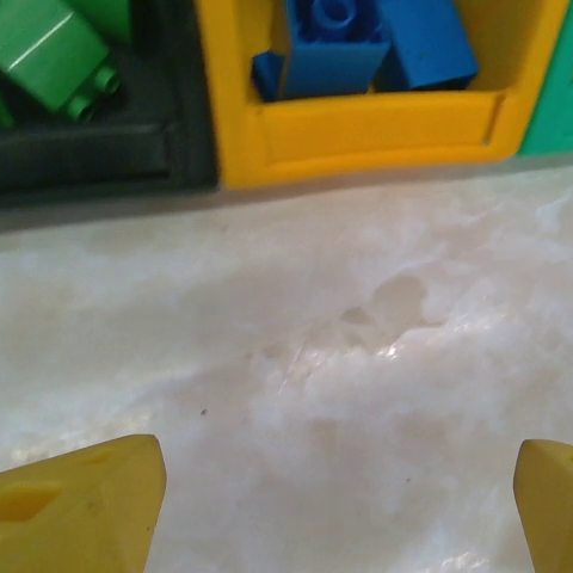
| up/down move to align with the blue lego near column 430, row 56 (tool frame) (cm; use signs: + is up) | 7.4 |
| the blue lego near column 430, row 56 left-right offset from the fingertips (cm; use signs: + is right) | 3.6 |
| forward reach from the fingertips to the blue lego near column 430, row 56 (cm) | 14.0 |
